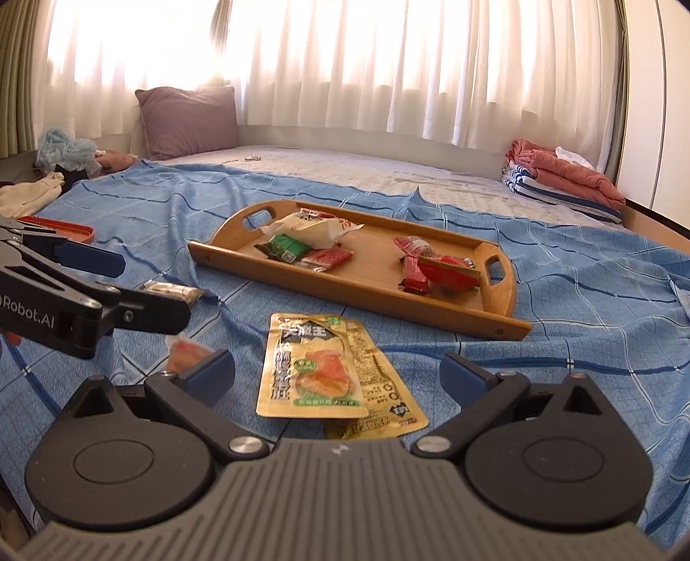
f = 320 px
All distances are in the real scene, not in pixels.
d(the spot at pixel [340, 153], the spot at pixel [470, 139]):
0.7 m.
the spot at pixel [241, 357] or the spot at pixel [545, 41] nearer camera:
The spot at pixel [241, 357].
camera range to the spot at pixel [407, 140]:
1.6 m.
